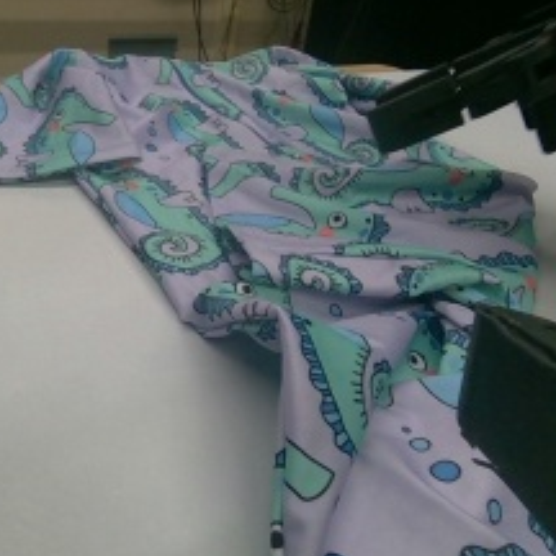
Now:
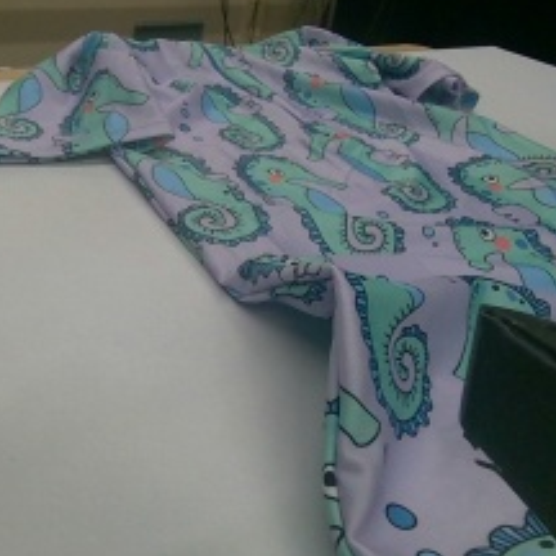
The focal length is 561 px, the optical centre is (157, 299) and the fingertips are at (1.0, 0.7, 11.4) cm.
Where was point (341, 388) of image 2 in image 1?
[287, 440]
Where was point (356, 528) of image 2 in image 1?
out of view
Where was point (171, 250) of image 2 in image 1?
[133, 277]
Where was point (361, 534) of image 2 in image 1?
out of view
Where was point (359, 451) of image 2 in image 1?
[305, 506]
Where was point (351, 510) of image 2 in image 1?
out of view
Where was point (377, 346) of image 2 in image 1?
[328, 388]
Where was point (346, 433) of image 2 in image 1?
[291, 489]
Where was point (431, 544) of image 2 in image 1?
out of view
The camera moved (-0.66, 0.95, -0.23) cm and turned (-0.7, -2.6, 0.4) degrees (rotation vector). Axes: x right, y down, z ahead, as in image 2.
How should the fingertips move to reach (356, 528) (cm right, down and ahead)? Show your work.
Match in image 1: out of view, so can't triangulate
Depth ≈ 13.3 cm
Right of the camera = (x - centre x) * depth / focal length = (356 - 157) * 13.3 / 561 = 4.7 cm
Down from the camera = (y - centre y) * depth / focal length = (528 - 299) * 13.3 / 561 = 5.4 cm
From the fingertips = (right, down, depth) - fingertips = (4.7, 5.4, 13.3) - (1.0, 0.7, 11.4) = (3.7, 4.7, 1.9) cm
Between the fingers? no
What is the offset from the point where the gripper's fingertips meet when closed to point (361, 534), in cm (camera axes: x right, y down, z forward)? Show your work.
Match in image 1: out of view, so can't triangulate
Depth ≈ 13.5 cm
Right of the camera = (x - centre x) * depth / focal length = (361 - 157) * 13.5 / 561 = 4.9 cm
Down from the camera = (y - centre y) * depth / focal length = (534 - 299) * 13.5 / 561 = 5.7 cm
From the fingertips = (right, down, depth) - fingertips = (4.9, 5.7, 13.5) - (1.0, 0.7, 11.4) = (3.9, 5.0, 2.1) cm
Between the fingers? no
